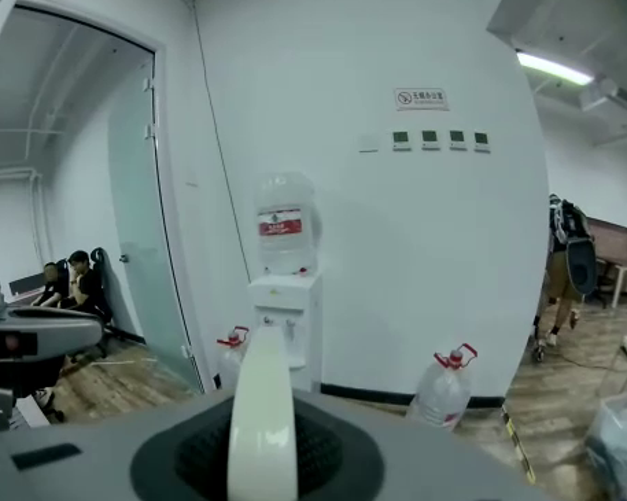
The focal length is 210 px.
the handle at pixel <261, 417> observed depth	5.9 centimetres.
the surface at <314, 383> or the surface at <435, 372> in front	The surface at <435, 372>.
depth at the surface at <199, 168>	111.0 centimetres.
